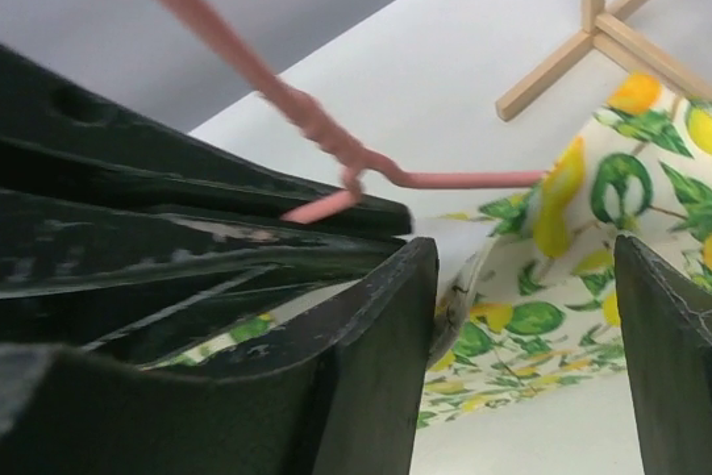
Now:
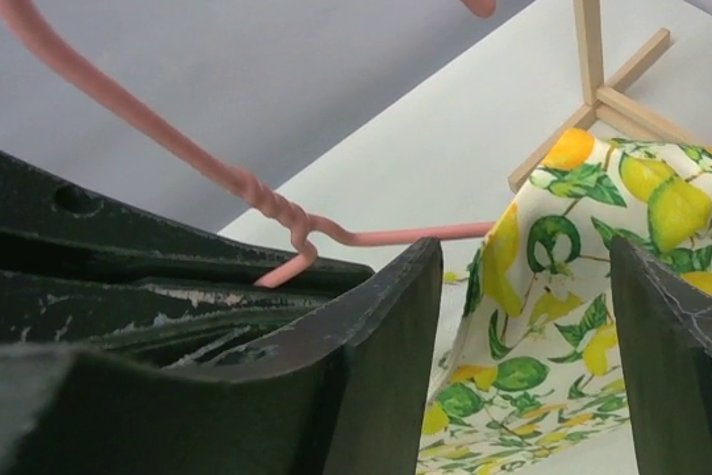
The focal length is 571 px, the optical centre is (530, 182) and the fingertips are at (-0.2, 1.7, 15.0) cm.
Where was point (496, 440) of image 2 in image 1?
[494, 379]
